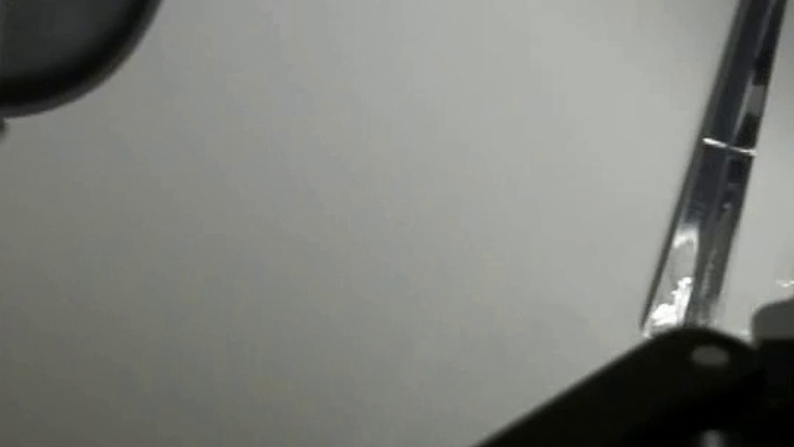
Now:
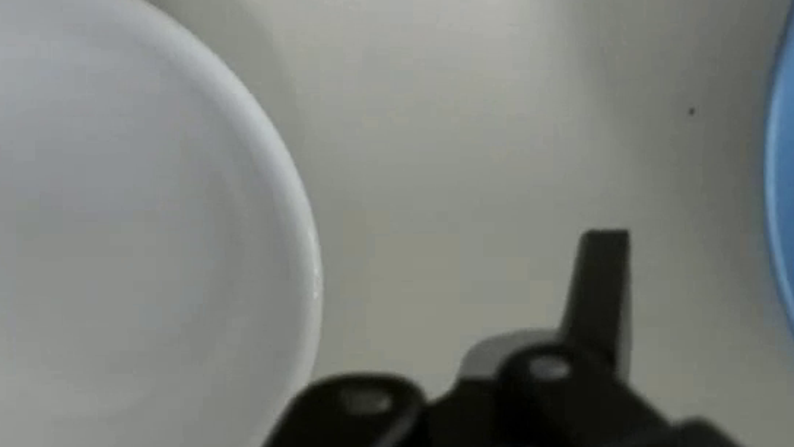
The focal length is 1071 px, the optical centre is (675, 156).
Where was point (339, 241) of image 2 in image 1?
out of view
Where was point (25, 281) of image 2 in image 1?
out of view
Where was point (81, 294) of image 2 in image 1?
out of view
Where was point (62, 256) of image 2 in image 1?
out of view
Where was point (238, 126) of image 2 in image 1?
out of view
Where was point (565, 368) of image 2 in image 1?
on the gripper
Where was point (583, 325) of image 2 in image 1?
on the gripper
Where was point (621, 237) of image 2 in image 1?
on the gripper
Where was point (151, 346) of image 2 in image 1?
out of view
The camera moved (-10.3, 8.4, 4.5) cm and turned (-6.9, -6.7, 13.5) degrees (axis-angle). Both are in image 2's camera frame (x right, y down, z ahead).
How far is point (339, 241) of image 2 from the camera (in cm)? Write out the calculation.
Same point in image 1: out of view, so can't triangulate
Depth by eye ≈ 26.1 cm
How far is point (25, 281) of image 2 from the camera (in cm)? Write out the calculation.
Same point in image 1: out of view, so can't triangulate
Depth by eye ≈ 24.9 cm
